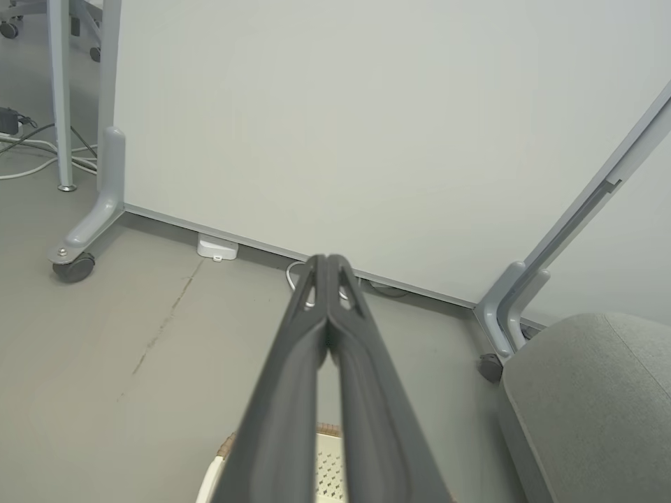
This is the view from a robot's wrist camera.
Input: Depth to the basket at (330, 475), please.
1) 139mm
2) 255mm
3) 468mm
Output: 3
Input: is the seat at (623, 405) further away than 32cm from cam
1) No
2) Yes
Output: 2
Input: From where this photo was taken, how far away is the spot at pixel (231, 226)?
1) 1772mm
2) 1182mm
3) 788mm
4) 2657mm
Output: 3
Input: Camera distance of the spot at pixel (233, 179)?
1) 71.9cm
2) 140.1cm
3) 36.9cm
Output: 1
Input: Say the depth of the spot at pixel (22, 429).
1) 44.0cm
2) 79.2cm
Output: 1
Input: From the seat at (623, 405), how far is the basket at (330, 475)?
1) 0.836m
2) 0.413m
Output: 2
